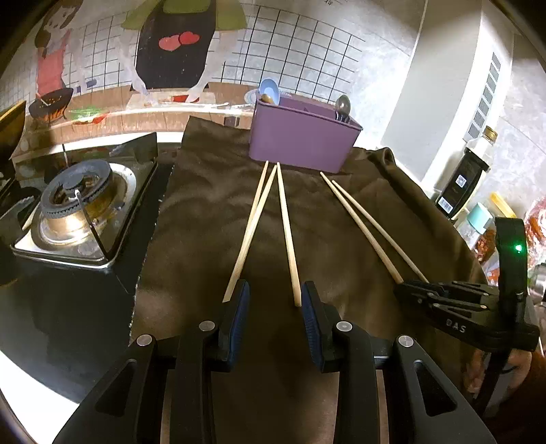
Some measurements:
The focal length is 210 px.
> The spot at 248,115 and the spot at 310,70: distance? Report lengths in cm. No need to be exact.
17 cm
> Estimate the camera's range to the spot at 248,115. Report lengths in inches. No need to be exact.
16 in
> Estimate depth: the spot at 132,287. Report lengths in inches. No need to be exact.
6 in
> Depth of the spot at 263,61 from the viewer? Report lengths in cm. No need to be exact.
33 cm
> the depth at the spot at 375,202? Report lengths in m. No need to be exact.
0.34 m
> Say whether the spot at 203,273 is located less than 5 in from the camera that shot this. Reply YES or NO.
NO
